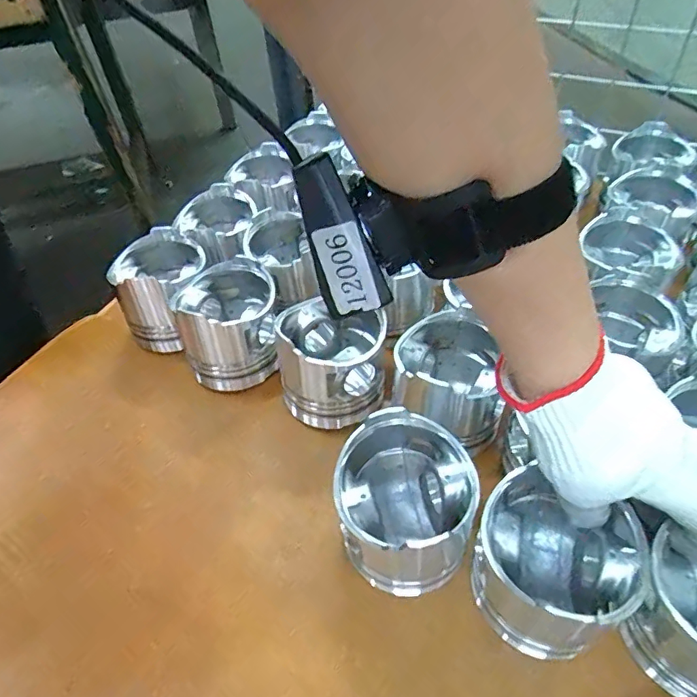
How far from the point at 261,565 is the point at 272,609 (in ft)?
0.099

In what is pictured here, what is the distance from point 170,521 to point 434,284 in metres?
0.288

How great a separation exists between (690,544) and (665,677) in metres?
0.078

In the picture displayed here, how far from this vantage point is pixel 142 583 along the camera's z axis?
1.170 ft

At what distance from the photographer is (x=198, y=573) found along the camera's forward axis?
0.360 m

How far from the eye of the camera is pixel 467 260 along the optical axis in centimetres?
19.5

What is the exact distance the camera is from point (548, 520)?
332 mm

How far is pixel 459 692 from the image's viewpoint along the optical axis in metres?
0.302

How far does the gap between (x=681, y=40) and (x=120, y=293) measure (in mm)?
584

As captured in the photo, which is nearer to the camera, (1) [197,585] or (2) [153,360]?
(1) [197,585]

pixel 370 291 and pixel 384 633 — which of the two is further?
pixel 384 633

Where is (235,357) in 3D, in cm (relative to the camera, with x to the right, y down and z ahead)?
(-10.0, 0.8, 44.6)

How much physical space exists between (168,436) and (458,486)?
251 millimetres

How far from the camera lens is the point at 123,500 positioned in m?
0.399

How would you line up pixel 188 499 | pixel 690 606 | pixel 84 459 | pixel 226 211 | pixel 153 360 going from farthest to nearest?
pixel 226 211 > pixel 153 360 > pixel 84 459 > pixel 188 499 > pixel 690 606

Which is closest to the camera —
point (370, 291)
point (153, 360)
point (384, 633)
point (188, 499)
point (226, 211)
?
point (370, 291)

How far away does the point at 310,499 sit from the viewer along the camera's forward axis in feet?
1.260

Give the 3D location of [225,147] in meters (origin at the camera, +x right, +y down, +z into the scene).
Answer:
(-0.327, -0.536, 1.335)

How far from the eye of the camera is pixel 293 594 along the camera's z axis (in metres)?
0.346

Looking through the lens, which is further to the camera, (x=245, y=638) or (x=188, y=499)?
(x=188, y=499)

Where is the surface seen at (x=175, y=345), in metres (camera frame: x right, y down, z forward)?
(-0.173, -0.003, 0.508)

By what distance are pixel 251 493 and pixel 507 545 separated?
7.71 inches

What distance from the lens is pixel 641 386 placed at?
0.268 metres
